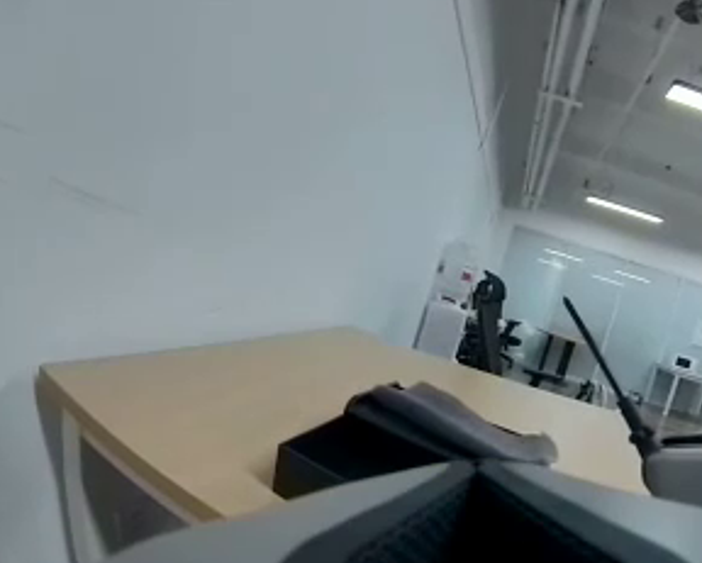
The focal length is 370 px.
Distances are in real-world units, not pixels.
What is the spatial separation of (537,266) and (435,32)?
3.399 meters

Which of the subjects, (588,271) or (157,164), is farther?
(588,271)

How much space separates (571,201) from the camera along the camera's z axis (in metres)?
3.809

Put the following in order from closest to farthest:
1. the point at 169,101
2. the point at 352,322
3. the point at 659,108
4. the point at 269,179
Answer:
the point at 169,101 → the point at 269,179 → the point at 352,322 → the point at 659,108

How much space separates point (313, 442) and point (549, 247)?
425.3 cm

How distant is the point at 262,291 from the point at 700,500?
82.2cm

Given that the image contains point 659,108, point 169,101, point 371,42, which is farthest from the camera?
point 659,108

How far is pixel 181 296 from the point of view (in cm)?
64.4

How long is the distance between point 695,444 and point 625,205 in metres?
4.705

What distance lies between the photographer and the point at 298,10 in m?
0.643

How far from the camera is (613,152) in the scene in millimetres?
3471

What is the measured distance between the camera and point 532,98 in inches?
122.50

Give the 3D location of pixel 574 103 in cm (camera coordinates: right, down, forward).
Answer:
(152.1, -132.4, 215.3)

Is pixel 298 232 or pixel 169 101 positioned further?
pixel 298 232

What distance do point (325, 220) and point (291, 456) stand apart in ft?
2.405

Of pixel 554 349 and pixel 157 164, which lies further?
pixel 554 349

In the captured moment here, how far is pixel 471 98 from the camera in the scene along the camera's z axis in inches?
73.65

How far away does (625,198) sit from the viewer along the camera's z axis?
3572 mm

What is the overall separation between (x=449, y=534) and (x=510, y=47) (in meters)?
3.041

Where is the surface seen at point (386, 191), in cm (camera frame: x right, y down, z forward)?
(11.6, -31.8, 128.3)

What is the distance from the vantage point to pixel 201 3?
0.479m

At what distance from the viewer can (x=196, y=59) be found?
518 millimetres

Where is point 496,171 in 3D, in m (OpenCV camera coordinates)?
(1.332, -1.068, 3.223)
